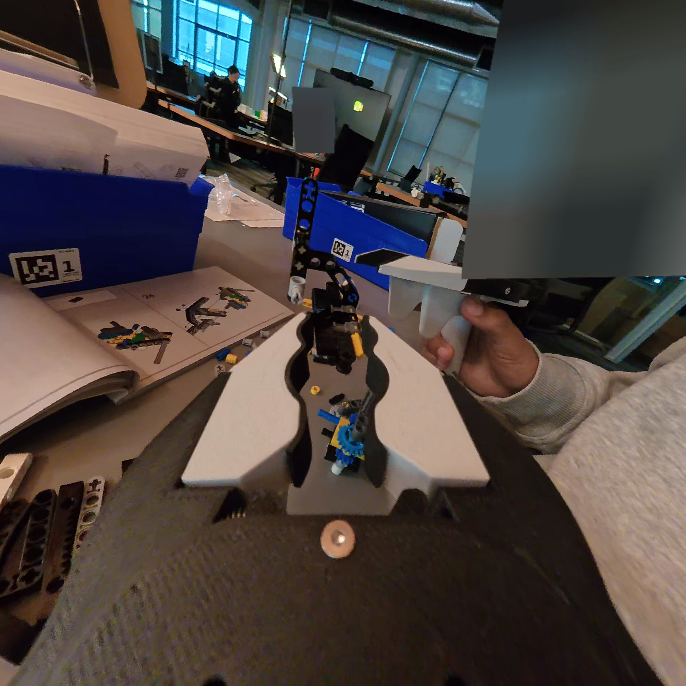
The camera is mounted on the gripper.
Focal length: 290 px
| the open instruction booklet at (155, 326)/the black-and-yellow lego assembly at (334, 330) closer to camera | The black-and-yellow lego assembly. |
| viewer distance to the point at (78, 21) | 294 millimeters. |
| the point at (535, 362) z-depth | 254 millimeters. |
